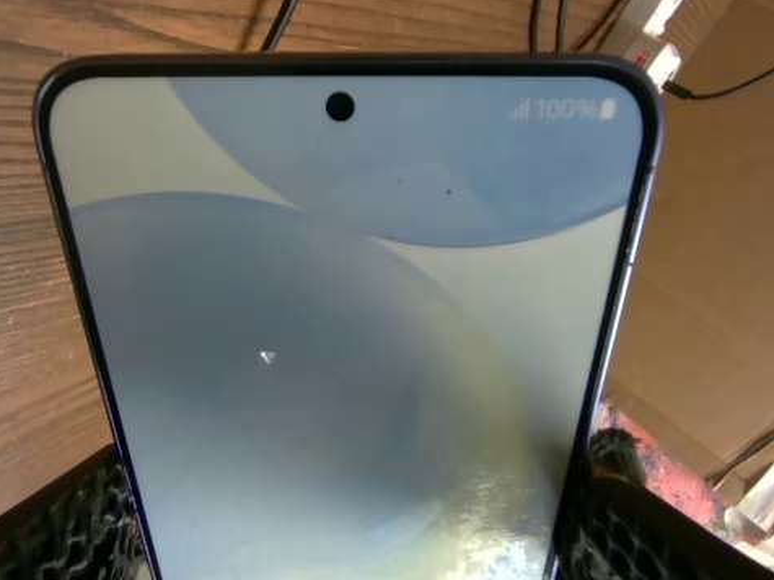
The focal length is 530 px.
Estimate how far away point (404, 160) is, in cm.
6.5
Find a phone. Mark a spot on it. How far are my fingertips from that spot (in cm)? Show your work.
Where the fingertips would meet: at (354, 475), depth ≈ 9.5 cm
Phone: at (349, 219), depth ≈ 6.9 cm
Forward = object depth - fingertip depth = 6.9 - 9.5 = -2.6 cm
Right of the fingertips ≈ 0.0 cm
Down from the fingertips ≈ -4.3 cm
Total distance = sqrt(forward^2 + right^2 + down^2) = sqrt((-2.6)^2 + 0.0^2 + (-4.3)^2) = 5.0 cm
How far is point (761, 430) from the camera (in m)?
0.815
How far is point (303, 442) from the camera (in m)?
0.086
